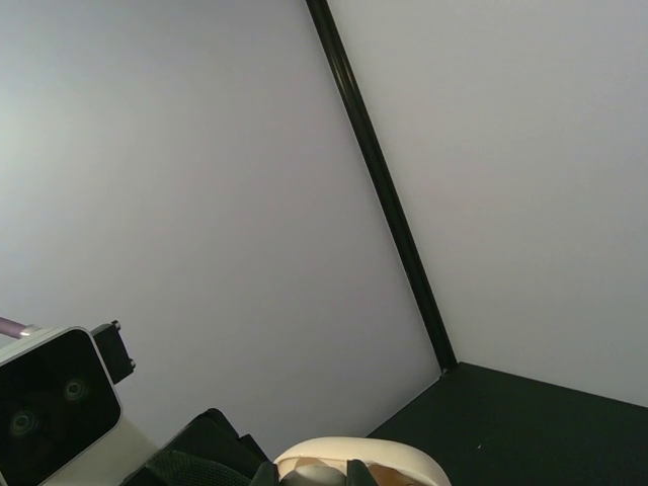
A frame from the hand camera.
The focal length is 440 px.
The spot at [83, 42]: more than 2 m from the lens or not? no
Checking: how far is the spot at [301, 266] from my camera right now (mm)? 837 mm
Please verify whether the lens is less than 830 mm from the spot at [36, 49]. yes
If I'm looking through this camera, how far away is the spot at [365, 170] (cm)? 93.2 cm
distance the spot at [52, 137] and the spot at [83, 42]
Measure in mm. 161 mm
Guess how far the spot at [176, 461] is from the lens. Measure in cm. 15.1 cm
